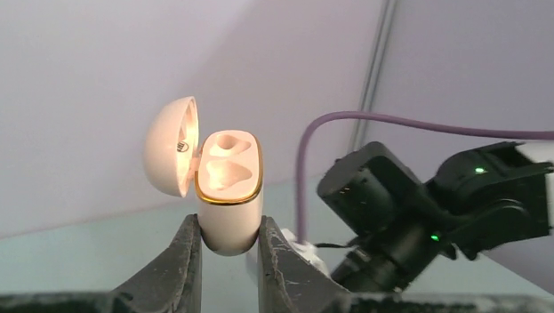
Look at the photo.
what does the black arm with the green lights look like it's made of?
probably plastic or metal

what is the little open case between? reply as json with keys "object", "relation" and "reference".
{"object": "small open case", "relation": "between", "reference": "gripper fingers"}

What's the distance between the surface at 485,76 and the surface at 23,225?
0.98 metres

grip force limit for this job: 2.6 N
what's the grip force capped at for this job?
2.6 N

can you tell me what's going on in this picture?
a dark gripper is holding up a small open earbud-style case in front of plain pale walls, with a black robot arm with green lights and a purple cable off to the right.

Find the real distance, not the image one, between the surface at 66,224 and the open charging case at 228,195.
0.73 metres

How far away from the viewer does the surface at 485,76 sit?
0.85 metres

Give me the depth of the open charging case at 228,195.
0.12 metres

